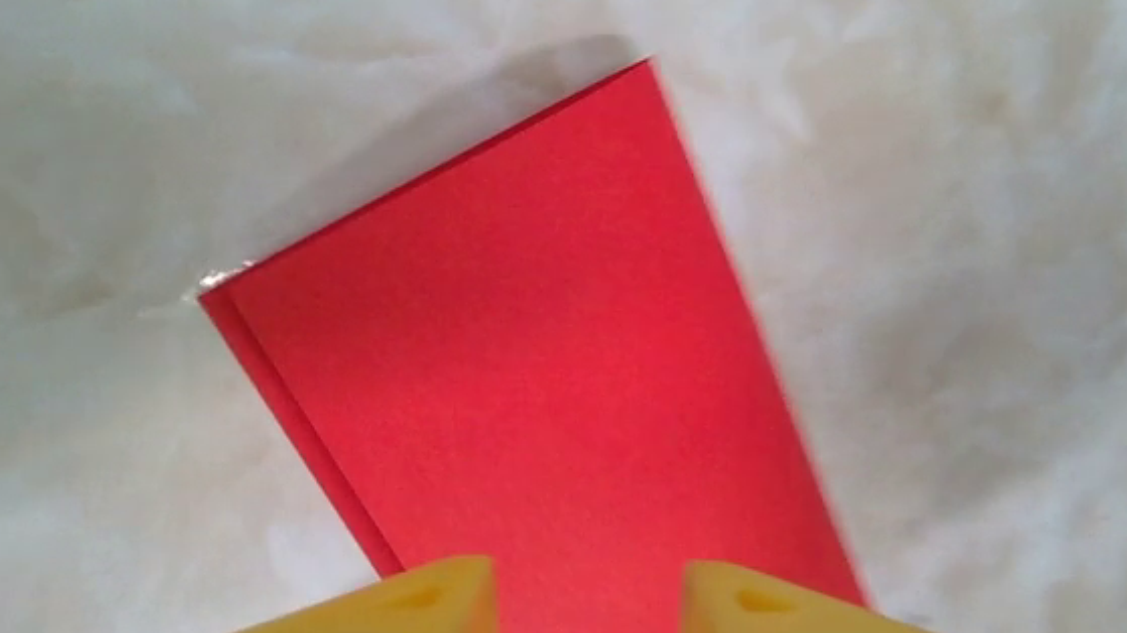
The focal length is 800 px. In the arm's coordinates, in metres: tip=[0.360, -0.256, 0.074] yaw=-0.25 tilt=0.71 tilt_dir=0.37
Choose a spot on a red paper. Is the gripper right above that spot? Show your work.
Red paper: at (509, 361)
Spot straight below the gripper: (406, 482)
Gap right in the picture ≈ 0.020 m
Gap up in the picture ≈ 0.020 m
Picture right, in the arm's axes = (cos(yaw), sin(yaw)) = (cos(-0.25), sin(-0.25)) = (0.969, -0.247)
Picture up, in the arm's axes = (-sin(yaw), cos(yaw)) = (0.247, 0.969)
Move = gap right × picture right + gap up × picture up = 0.020 × (0.969, -0.247) + 0.020 × (0.247, 0.969) = (0.024, 0.014) m
Goal = tip + move = (0.360, -0.256) + (0.024, 0.014) = (0.384, -0.242) m
Length of the move = √(0.024² + 0.014²) = 0.028 m
Lined up (within 0.02 m)? 0.028 ≥ 0.02, so no
